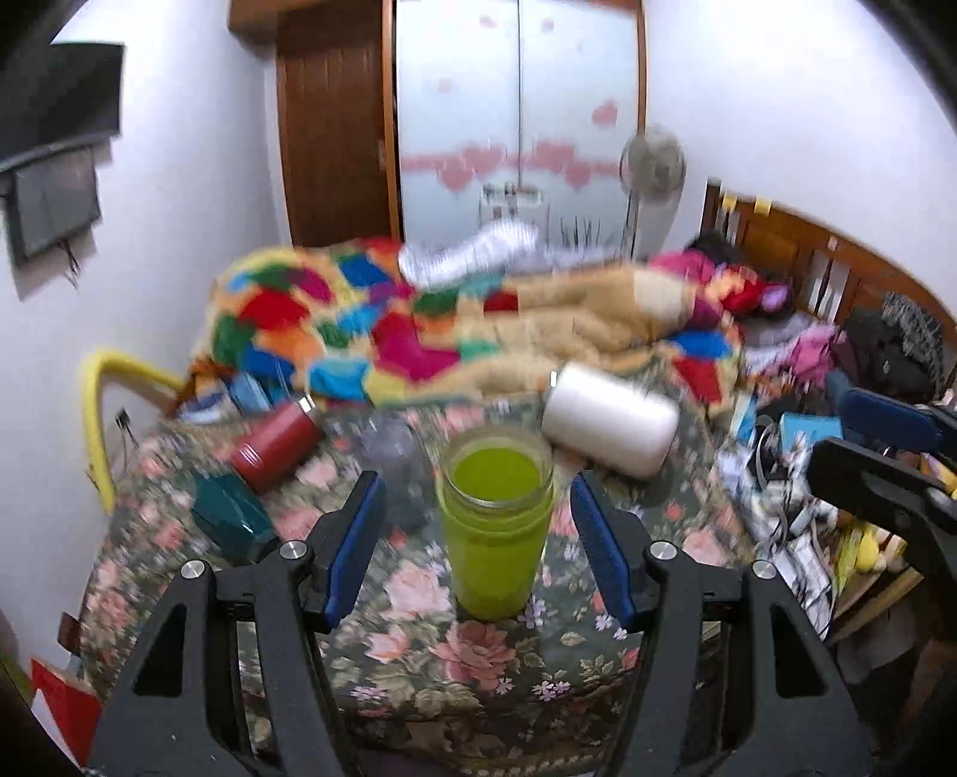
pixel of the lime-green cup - [497, 526]
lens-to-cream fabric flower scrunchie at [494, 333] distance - Cream fabric flower scrunchie not visible
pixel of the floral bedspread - [419, 658]
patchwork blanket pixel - [419, 323]
